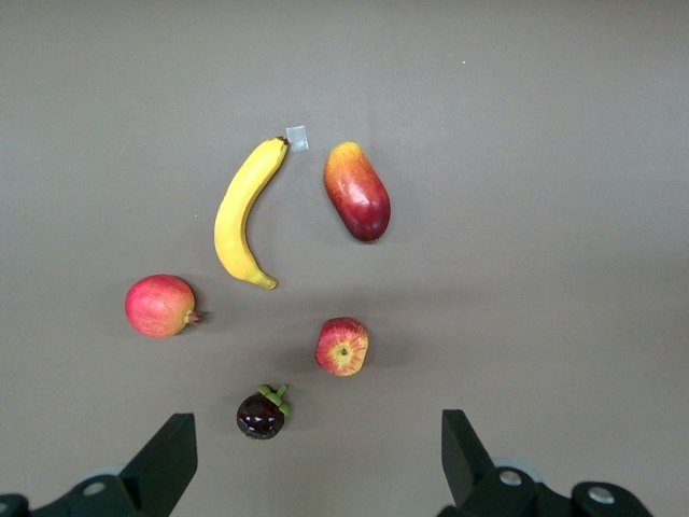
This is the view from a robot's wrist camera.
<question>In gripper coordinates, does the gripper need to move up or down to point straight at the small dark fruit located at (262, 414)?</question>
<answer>Shift down.</answer>
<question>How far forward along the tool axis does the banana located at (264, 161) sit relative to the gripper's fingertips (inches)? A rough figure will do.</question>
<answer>That'd be 14 inches.</answer>
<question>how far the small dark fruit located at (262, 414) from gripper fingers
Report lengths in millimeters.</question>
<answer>That's about 390 millimeters.</answer>
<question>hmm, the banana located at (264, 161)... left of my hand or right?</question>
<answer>Left for the banana located at (264, 161).</answer>
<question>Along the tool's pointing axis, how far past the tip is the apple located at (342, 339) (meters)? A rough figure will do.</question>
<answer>Roughly 0.33 meters ahead of the tips.</answer>
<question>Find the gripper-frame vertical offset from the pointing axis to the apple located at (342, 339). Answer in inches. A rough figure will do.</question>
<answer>Shift 2 inches down.</answer>
